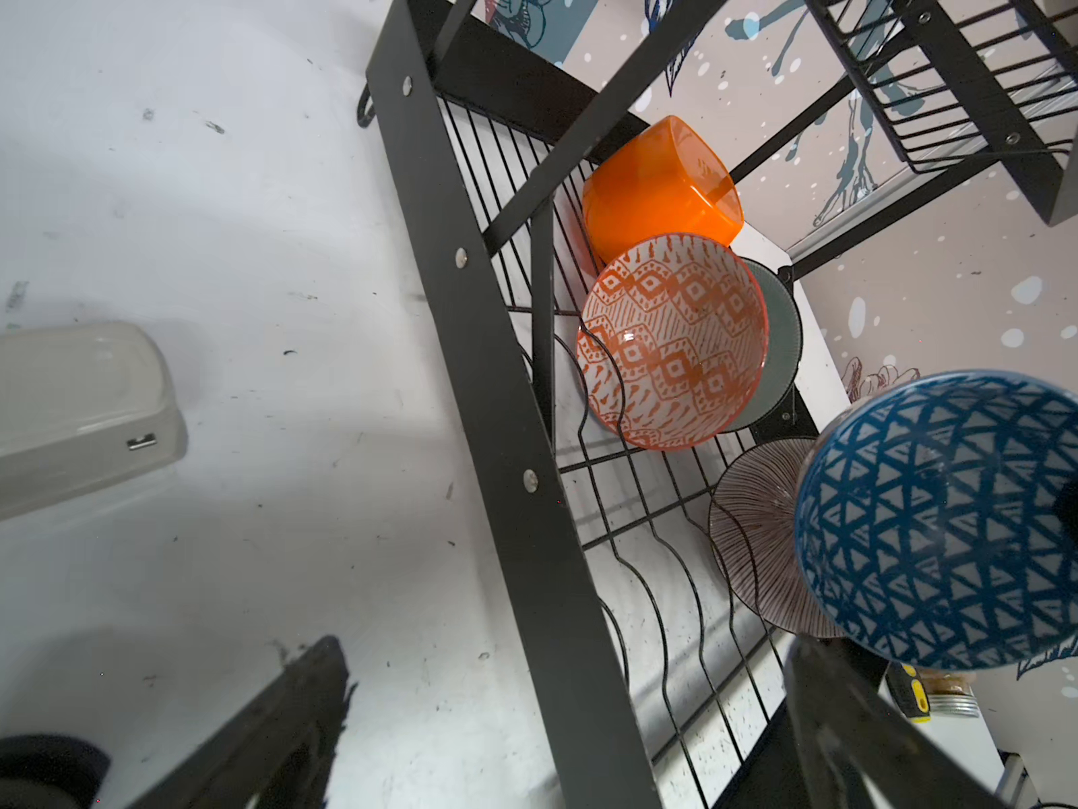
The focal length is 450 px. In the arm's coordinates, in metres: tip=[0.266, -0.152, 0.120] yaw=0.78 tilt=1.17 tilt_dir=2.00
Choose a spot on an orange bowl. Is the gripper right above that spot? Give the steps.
Orange bowl: at (662, 187)
Spot straight below the gripper: (369, 684)
Gap right in the image ≈ 0.103 m
Gap up in the image ≈ 0.264 m
Image right, in the arm's axes = (cos(yaw), sin(yaw)) = (cos(0.78), sin(0.78)) = (0.711, 0.703)
Image up, in the arm's axes = (-sin(yaw), cos(yaw)) = (-0.703, 0.711)
Move = gap right · image right + gap up · image up = 0.103 · (0.711, 0.703) + 0.264 · (-0.703, 0.711) = (-0.112, 0.260) m
Goal = tip + move = (0.266, -0.152) + (-0.112, 0.260) = (0.154, 0.108) m
Distance to move = √((-0.112)² + 0.260²) = 0.283 m
Lined up (within 0.02 m)? 0.283 ≥ 0.02, so no
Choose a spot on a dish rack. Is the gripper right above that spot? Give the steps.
Dish rack: at (653, 658)
Spot straight below the gripper: (369, 684)
Gap right in the image ≈ 0.152 m
Gap up in the image ≈ 0.013 m
Image right, in the arm's axes = (cos(yaw), sin(yaw)) = (cos(0.78), sin(0.78)) = (0.711, 0.703)
Image up, in the arm's axes = (-sin(yaw), cos(yaw)) = (-0.703, 0.711)
Move = gap right · image right + gap up · image up = 0.152 · (0.711, 0.703) + 0.013 · (-0.703, 0.711) = (0.099, 0.116) m
Goal = tip + move = (0.266, -0.152) + (0.099, 0.116) = (0.365, -0.036) m
Distance to move = √(0.099² + 0.116²) = 0.153 m
Lined up (within 0.02 m)? 0.153 ≥ 0.02, so no
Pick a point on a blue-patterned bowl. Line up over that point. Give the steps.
Blue-patterned bowl: at (950, 574)
Spot straight below the gripper: (369, 684)
Gap right in the image ≈ 0.199 m
Gap up in the image ≈ 0.036 m
Image right, in the arm's axes = (cos(yaw), sin(yaw)) = (cos(0.78), sin(0.78)) = (0.711, 0.703)
Image up, in the arm's axes = (-sin(yaw), cos(yaw)) = (-0.703, 0.711)
Move = gap right · image right + gap up · image up = 0.199 · (0.711, 0.703) + 0.036 · (-0.703, 0.711) = (0.116, 0.165) m
Goal = tip + move = (0.266, -0.152) + (0.116, 0.165) = (0.382, 0.013) m
Distance to move = √(0.116² + 0.165²) = 0.202 m
Lined up already (within 0.02 m)? 0.202 ≥ 0.02, so no
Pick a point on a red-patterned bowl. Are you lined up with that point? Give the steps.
Red-patterned bowl: at (676, 315)
Spot straight below the gripper: (369, 684)
Gap right in the image ≈ 0.137 m
Gap up in the image ≈ 0.197 m
Image right, in the arm's axes = (cos(yaw), sin(yaw)) = (cos(0.78), sin(0.78)) = (0.711, 0.703)
Image up, in the arm's axes = (-sin(yaw), cos(yaw)) = (-0.703, 0.711)
Move = gap right · image right + gap up · image up = 0.137 · (0.711, 0.703) + 0.197 · (-0.703, 0.711) = (-0.041, 0.236) m
Goal = tip + move = (0.266, -0.152) + (-0.041, 0.236) = (0.225, 0.084) m
Distance to move = √((-0.041)² + 0.236²) = 0.240 m
Lined up (within 0.02 m)? 0.240 ≥ 0.02, so no
